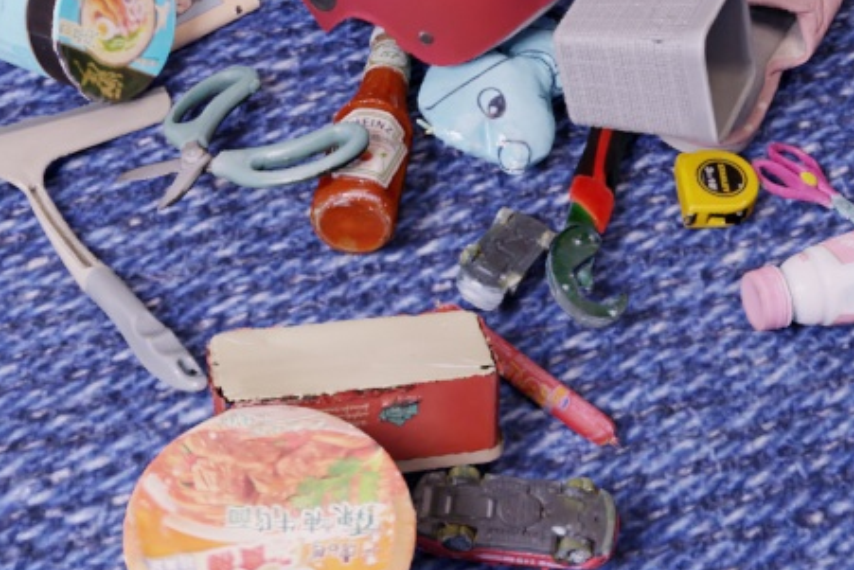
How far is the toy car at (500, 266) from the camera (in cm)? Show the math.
Edge pixels: (538, 218), (464, 301)
Actual size across the view ≈ 7.3 cm
Size in the image = √((538 - 464)² + (301 - 218)²) = 111 px
Focal length ≈ 1740 px
Depth = focal length × actual size / size in the image = 1740 × 7.3 / 111 = 114.4 cm
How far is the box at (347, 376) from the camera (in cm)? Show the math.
Edge pixels: (213, 408), (499, 383)
Actual size across the view ≈ 17.0 cm
Size in the image = √((499 - 213)² + (408 - 383)²) = 287 px
Depth = focal length × actual size / size in the image = 1740 × 17.0 / 287 = 103.1 cm
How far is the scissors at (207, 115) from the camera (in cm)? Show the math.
Edge pixels: (120, 176), (365, 131)
Actual size across the view ≈ 16.5 cm
Size in the image = √((365 - 120)² + (176 - 131)²) = 249 px
Depth = focal length × actual size / size in the image = 1740 × 16.5 / 249 = 115.3 cm
